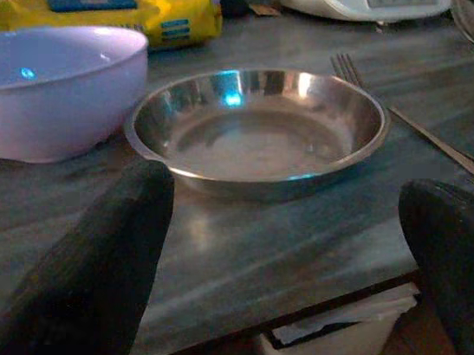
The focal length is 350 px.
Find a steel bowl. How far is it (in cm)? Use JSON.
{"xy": [261, 134], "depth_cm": 24.5}
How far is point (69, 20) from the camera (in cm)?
35.3
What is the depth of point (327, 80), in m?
0.259
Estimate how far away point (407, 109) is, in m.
0.276
